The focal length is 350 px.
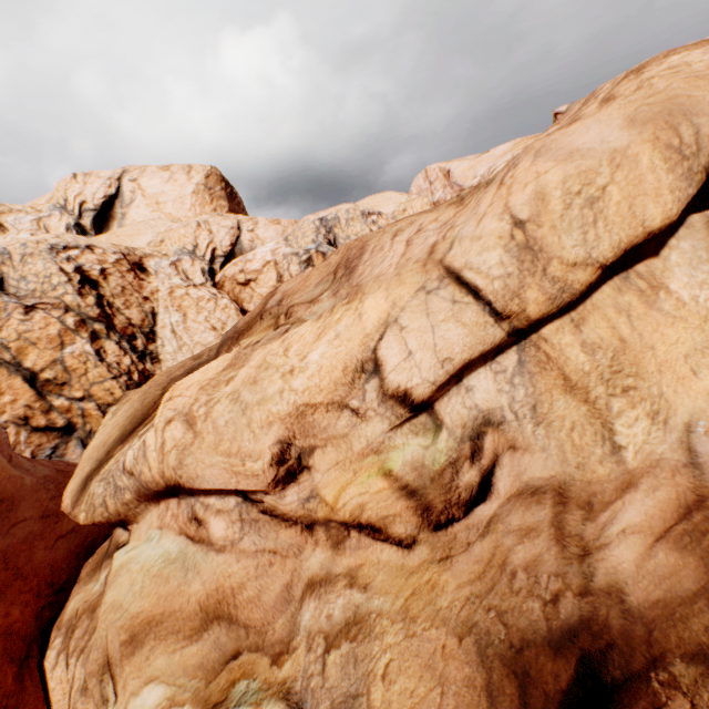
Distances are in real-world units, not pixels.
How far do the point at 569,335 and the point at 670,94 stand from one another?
463 cm

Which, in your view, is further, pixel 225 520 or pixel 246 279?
pixel 246 279

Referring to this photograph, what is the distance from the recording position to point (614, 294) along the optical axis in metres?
6.33

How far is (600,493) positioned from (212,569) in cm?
694

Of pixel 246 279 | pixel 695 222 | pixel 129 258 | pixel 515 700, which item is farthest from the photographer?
pixel 246 279

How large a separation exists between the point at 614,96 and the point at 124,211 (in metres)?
75.8

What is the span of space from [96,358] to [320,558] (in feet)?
91.2

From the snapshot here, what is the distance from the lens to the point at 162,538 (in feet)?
25.0

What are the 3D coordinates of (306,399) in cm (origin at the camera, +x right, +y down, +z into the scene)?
(-85, 79, 625)

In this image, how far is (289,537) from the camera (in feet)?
22.8

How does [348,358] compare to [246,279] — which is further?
[246,279]

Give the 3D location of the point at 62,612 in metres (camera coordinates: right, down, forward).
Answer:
(-8.05, 7.10, 9.77)

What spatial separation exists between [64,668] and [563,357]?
528 inches

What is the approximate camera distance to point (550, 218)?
6.29 metres

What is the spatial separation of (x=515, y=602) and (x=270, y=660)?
4480mm

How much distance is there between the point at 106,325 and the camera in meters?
28.4

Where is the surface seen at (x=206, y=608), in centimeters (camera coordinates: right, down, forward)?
(-274, 471, 657)

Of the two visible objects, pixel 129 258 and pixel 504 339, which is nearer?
pixel 504 339

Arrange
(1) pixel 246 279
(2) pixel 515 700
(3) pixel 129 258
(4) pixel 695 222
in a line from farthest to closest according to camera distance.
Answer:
(1) pixel 246 279 > (3) pixel 129 258 > (4) pixel 695 222 > (2) pixel 515 700

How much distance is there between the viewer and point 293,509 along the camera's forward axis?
670 cm

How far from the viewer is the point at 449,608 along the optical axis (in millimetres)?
6195

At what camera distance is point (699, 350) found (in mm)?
5812

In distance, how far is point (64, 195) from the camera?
202ft
